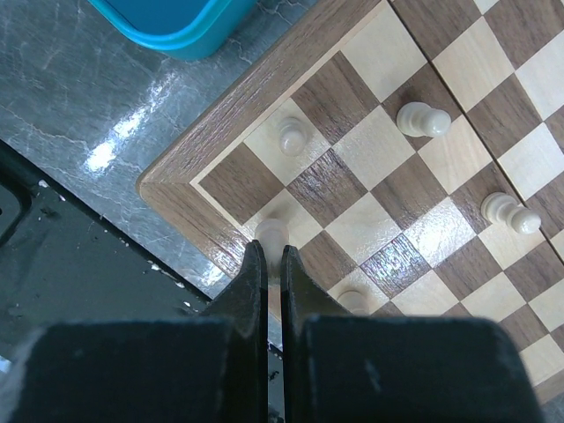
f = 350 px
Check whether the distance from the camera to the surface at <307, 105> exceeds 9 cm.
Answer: Yes
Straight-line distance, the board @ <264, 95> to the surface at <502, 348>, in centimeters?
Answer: That's roughly 14.2 cm.
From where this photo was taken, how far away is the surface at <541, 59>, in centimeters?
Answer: Its depth is about 15.9 cm.
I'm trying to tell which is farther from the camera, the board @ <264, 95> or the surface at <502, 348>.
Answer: The board @ <264, 95> is more distant.
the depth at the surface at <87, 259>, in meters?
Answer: Roughly 0.201 m.
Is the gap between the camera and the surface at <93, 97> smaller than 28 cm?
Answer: Yes
